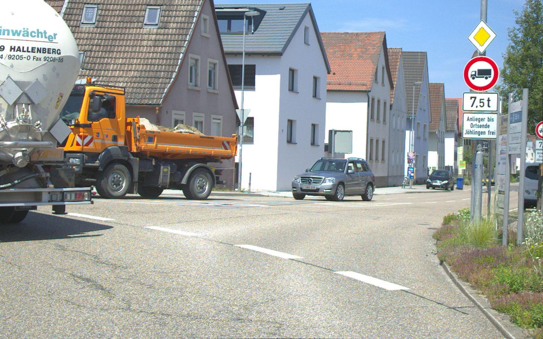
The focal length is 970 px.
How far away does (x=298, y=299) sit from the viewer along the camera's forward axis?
971cm

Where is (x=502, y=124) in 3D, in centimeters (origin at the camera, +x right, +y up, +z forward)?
(386, 69, 1610)

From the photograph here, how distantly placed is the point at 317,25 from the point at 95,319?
150 feet

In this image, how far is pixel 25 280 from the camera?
10.6 m

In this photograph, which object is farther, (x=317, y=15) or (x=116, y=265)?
(x=317, y=15)

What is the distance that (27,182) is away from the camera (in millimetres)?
14242

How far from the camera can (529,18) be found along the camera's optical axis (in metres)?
34.0

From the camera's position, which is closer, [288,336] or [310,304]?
[288,336]

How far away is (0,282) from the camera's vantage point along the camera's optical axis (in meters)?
10.5

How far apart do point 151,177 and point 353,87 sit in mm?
40605

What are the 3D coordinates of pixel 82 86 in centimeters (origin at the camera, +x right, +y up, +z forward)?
(-283, 120, 1464)

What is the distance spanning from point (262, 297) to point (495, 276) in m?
2.58

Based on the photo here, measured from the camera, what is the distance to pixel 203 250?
13625mm

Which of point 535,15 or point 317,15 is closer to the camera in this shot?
point 535,15

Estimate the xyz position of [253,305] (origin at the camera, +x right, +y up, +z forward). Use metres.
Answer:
(-0.15, -1.32, 9.23)

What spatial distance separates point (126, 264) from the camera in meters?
12.1

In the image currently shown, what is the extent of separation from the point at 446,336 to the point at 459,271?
415 cm

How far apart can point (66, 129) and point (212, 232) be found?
3.05 meters

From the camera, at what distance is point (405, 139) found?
3073 inches

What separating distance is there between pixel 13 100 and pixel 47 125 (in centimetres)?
61

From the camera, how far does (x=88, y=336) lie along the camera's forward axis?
25.2ft

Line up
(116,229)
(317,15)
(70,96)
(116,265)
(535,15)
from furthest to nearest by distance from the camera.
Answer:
(317,15), (535,15), (116,229), (70,96), (116,265)

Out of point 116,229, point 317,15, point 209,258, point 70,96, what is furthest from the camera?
point 317,15
